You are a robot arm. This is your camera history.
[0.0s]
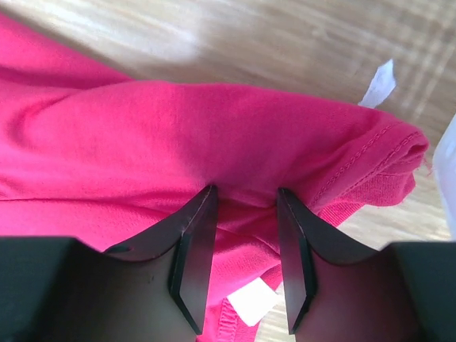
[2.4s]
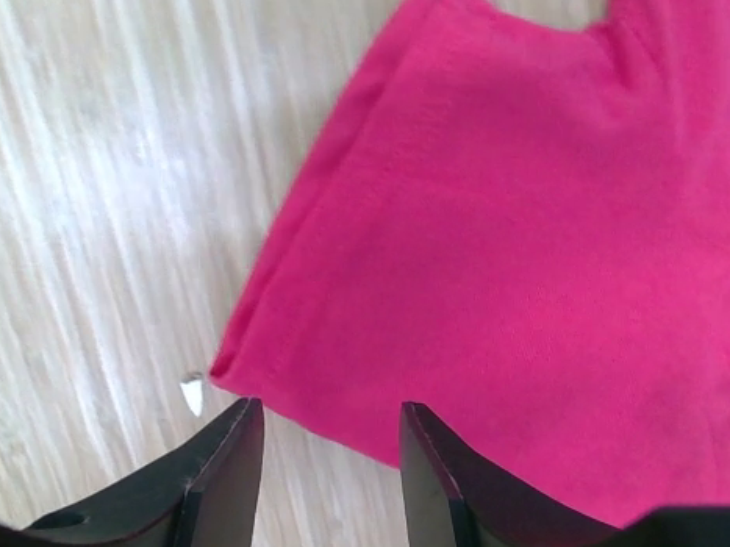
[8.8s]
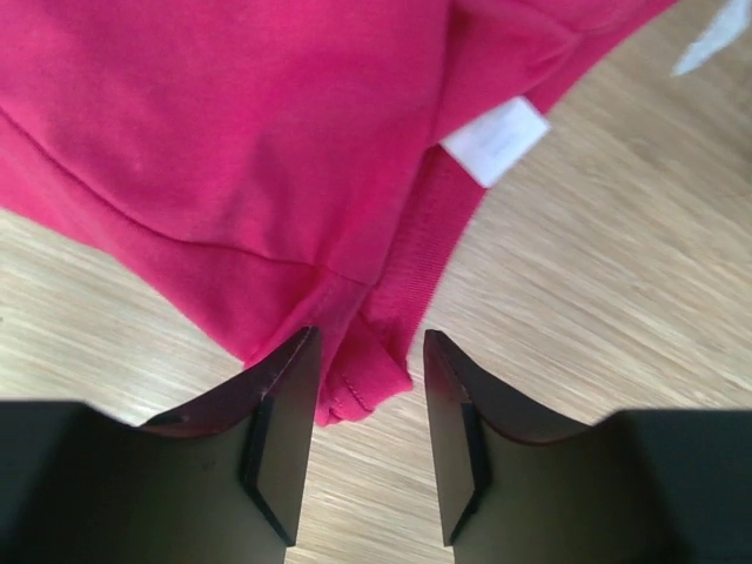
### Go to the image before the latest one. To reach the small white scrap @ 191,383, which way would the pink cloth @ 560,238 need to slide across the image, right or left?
left

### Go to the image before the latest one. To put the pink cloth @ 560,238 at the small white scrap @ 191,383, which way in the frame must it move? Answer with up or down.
down

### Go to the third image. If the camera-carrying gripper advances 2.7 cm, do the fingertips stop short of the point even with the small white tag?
yes

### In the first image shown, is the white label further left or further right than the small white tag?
left

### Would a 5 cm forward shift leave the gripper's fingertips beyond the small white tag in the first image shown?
yes

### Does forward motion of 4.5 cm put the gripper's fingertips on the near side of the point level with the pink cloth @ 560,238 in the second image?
yes

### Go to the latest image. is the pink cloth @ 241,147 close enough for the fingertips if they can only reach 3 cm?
no

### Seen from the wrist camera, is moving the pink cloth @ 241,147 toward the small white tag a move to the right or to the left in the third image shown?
right

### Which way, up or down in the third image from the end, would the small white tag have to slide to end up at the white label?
down

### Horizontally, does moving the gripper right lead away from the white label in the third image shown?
no

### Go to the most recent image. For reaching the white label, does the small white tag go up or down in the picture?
up

